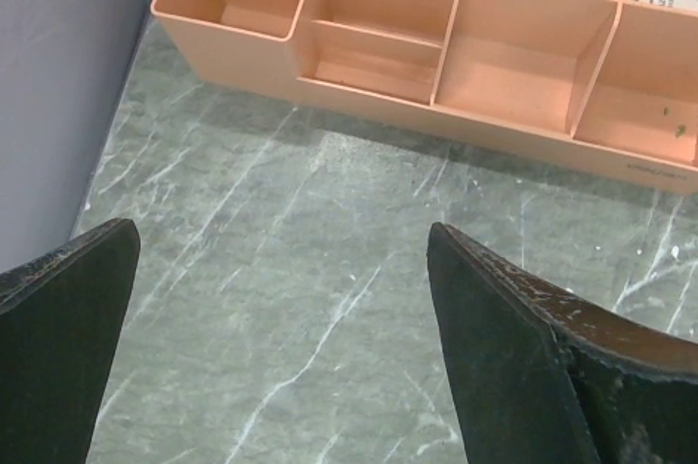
The orange lattice organizer at (509, 55) sits 0.352m from the camera.
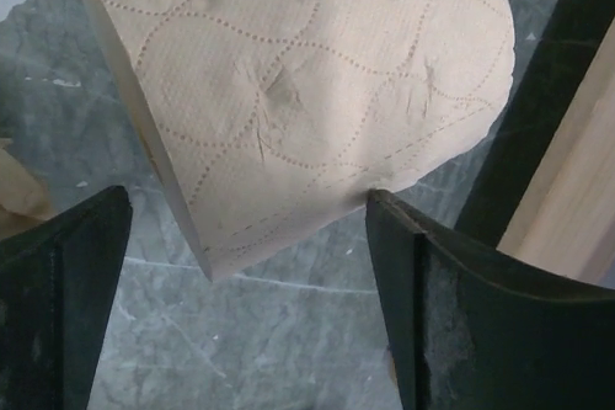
The tan roll at (304, 36) sits 0.117m from the camera.
